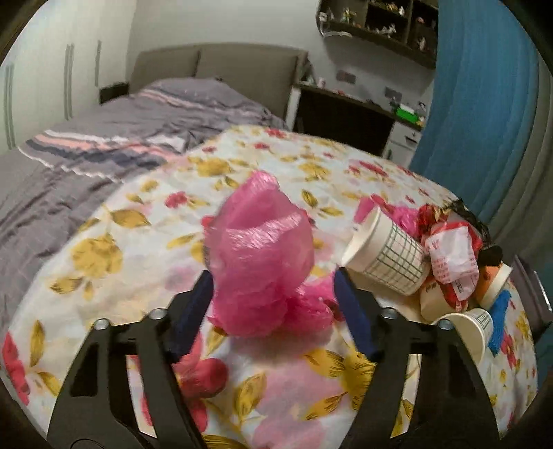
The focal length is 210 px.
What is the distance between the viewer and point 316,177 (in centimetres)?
36.4

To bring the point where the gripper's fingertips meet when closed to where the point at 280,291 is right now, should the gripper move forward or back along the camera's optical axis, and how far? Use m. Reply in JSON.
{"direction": "back", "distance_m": 0.028}

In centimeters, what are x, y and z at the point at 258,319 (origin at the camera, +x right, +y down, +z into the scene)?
(-0.9, 5.6, 10.8)

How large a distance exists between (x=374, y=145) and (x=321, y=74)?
813 millimetres

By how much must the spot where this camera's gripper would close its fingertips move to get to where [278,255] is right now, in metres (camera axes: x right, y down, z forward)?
(0.002, -0.019, -0.039)

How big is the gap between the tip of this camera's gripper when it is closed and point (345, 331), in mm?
83

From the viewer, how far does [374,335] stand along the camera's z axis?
62 millimetres

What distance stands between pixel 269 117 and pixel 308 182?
1142 mm

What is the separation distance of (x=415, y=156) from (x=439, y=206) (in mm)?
981

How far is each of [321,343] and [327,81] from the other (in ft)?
6.431

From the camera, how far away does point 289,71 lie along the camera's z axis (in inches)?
52.78

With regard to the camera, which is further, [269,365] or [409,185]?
[409,185]

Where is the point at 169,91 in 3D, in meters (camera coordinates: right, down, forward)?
(-0.799, -0.991, 1.250)

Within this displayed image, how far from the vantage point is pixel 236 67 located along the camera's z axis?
4.517 feet

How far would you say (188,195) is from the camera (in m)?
0.253

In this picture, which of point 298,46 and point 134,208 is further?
point 298,46

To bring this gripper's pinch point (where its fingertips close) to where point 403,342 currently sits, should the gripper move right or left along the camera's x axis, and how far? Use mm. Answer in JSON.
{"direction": "right", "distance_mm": 45}

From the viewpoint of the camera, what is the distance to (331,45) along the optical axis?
130.2 centimetres

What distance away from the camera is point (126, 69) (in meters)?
1.615

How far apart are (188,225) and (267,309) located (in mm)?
142

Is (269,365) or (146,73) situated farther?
(146,73)

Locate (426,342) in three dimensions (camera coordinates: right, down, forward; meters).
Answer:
(0.060, 0.048, 0.055)

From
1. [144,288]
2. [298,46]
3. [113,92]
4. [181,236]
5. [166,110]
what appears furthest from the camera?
[113,92]

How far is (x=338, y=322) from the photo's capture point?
0.155 m

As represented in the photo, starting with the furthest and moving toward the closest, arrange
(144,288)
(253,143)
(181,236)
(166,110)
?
(166,110)
(253,143)
(181,236)
(144,288)

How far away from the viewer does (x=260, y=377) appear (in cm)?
11.1

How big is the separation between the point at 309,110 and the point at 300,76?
30.0 centimetres
